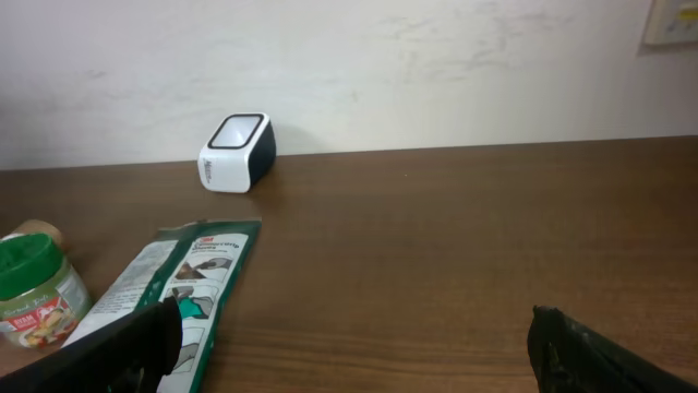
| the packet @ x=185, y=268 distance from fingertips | 31.9 centimetres |
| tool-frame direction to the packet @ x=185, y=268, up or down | down |
